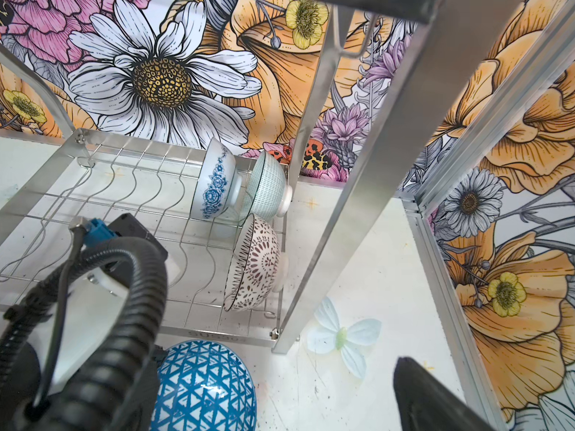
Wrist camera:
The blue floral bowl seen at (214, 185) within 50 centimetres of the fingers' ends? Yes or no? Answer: yes
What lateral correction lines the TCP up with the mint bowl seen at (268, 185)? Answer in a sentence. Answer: I'd say 0.6 centimetres to the left.
